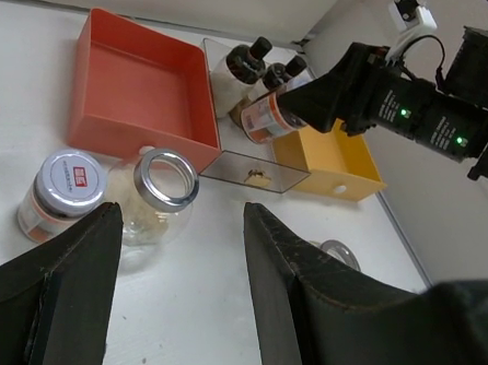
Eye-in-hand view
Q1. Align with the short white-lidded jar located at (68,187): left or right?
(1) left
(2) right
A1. (1)

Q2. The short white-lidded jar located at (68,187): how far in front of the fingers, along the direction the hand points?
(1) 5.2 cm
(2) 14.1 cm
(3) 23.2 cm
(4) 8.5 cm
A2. (2)

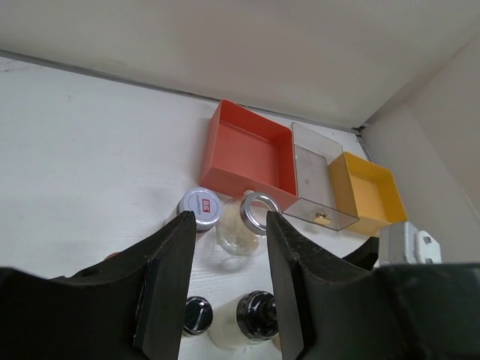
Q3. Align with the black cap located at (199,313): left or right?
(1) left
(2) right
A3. (1)

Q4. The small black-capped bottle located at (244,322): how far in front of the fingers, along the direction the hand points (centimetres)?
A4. 1.0 cm.

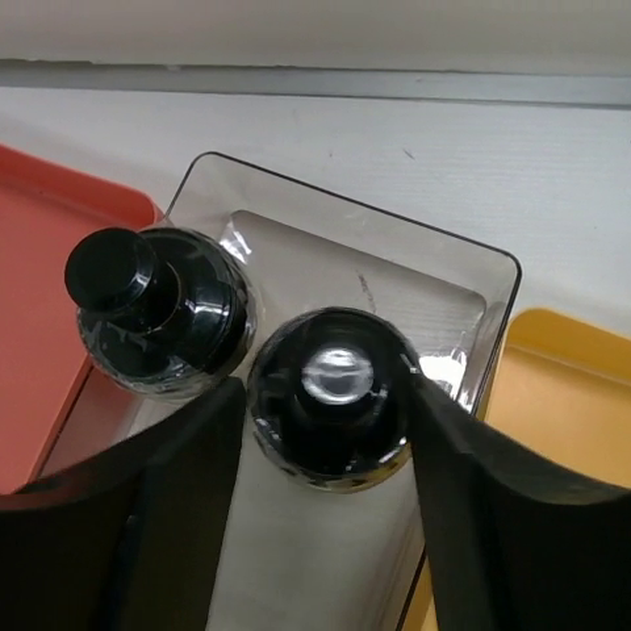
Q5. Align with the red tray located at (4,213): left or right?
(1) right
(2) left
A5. (2)

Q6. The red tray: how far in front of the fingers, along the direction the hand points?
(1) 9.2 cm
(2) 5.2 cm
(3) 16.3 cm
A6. (3)

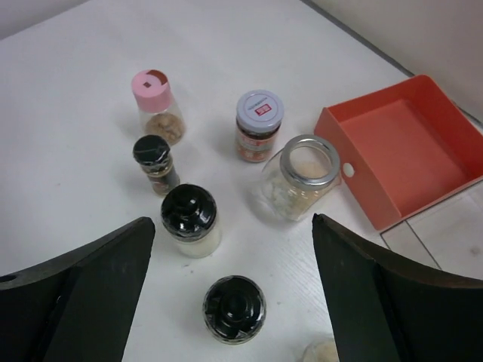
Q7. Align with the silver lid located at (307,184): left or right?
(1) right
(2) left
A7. (1)

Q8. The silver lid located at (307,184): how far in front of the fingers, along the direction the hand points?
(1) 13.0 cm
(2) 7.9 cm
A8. (1)

